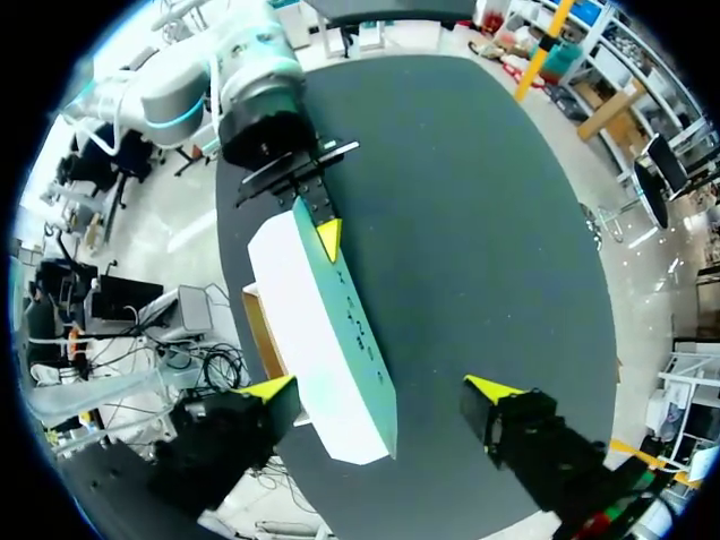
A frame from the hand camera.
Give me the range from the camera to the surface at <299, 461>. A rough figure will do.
29cm
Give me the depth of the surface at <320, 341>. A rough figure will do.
15cm
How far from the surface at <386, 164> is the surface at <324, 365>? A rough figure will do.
33cm
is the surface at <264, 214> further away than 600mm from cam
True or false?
false
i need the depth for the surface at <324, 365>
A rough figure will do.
15cm
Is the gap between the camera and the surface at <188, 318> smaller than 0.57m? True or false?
false
